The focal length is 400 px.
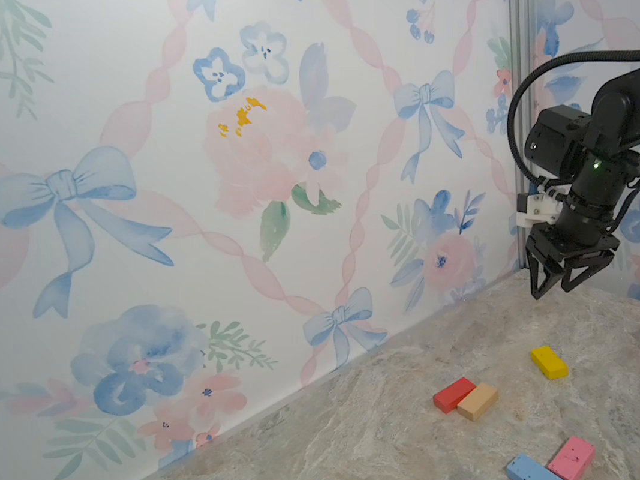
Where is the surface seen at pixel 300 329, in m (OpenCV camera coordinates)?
(-0.027, 0.146, 0.699)

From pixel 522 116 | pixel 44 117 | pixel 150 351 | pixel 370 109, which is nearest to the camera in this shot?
pixel 44 117

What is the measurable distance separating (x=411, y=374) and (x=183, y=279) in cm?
36.8

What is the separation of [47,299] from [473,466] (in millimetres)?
546

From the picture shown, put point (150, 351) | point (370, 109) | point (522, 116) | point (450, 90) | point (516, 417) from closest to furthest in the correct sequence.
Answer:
point (516, 417), point (150, 351), point (370, 109), point (450, 90), point (522, 116)

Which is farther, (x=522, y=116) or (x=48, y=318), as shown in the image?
(x=522, y=116)

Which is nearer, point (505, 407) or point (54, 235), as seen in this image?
point (505, 407)

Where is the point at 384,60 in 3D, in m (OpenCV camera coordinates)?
(0.117, -0.281, 0.709)

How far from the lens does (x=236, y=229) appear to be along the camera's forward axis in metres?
0.643

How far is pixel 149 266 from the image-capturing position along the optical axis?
601 mm

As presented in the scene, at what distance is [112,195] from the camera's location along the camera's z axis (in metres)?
0.578

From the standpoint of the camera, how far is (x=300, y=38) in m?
0.648

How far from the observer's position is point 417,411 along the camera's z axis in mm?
551

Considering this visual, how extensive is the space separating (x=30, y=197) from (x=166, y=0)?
27.0cm

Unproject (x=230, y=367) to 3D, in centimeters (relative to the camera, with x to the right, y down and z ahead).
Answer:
(-13.3, 18.9, 65.6)

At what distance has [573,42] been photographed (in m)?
0.709

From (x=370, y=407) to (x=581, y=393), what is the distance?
0.308 meters

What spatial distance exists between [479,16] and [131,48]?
59.4cm

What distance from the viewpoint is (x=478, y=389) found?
53.0cm

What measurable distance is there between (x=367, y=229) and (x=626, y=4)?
1.816 feet

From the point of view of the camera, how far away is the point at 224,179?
630 mm

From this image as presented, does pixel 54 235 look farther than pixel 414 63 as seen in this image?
No

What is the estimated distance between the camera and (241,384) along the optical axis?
2.180 feet
